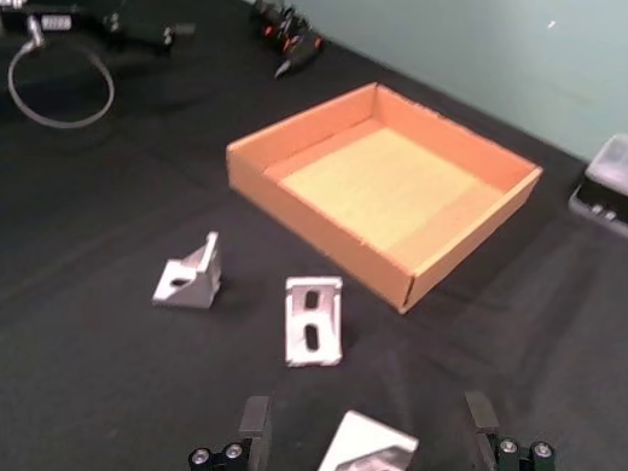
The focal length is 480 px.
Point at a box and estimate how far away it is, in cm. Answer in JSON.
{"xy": [308, 210], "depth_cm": 36.6}
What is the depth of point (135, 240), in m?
0.368
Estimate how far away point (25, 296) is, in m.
0.321
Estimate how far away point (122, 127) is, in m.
0.474
